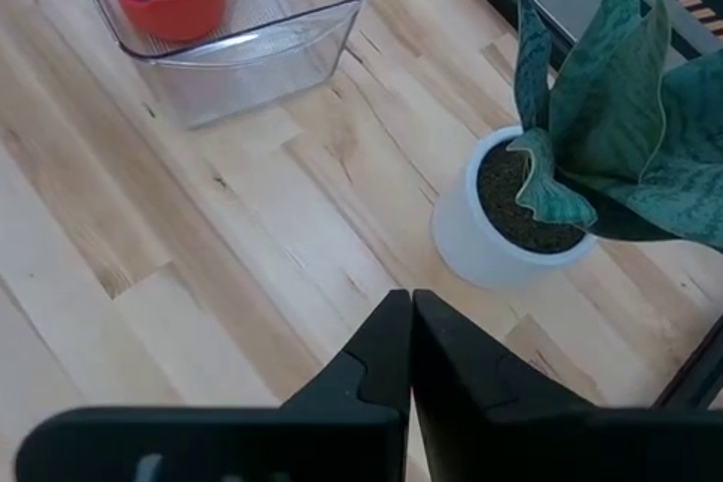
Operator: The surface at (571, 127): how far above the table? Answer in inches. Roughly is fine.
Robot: 5 inches
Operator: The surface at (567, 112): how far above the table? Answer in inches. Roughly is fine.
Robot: 6 inches
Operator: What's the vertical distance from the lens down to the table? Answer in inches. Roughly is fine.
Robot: 13 inches
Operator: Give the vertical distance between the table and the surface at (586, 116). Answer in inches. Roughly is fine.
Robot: 6 inches
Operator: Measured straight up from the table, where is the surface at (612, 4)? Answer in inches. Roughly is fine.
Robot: 8 inches
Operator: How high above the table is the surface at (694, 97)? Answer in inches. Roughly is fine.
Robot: 7 inches
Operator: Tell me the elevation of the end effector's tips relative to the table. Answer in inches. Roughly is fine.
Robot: 9 inches
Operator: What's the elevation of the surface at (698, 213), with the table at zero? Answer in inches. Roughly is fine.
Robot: 7 inches
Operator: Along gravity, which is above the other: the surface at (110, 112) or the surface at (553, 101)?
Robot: the surface at (553, 101)
